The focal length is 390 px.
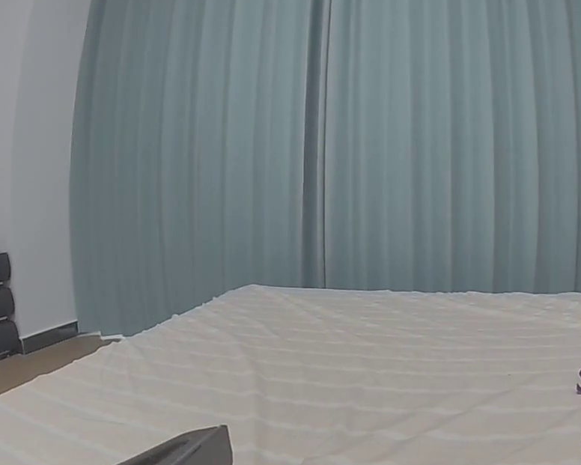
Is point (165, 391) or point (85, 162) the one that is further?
point (85, 162)

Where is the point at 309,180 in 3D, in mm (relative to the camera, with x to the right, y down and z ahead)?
(87, -249, 1891)

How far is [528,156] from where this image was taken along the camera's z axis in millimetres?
1536

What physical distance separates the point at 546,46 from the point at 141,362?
2.043m

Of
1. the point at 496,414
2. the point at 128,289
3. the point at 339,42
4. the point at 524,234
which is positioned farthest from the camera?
the point at 128,289

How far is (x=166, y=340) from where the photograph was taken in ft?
3.267

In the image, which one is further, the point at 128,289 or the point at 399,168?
the point at 128,289

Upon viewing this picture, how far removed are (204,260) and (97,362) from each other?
1.237 meters

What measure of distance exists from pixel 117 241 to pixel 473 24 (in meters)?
2.238

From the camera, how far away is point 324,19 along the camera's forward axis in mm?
1844

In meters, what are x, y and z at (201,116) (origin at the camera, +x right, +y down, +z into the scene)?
(-0.486, -0.604, 2.064)

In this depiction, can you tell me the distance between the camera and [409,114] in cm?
171.8

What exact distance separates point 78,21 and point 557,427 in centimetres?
306.0

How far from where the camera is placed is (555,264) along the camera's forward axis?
150.6 cm

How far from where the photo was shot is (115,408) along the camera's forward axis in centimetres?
62.8

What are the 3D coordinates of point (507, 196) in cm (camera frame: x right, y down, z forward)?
(97.4, -17.3, 157.9)

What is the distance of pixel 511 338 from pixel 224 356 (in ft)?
2.273

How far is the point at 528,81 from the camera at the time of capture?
1522mm

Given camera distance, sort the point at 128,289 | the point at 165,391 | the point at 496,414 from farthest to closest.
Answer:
the point at 128,289
the point at 165,391
the point at 496,414

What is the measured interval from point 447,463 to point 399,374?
0.293 m

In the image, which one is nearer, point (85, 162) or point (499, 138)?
point (499, 138)

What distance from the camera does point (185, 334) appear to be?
1.040m

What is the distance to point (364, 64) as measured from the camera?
1781 millimetres
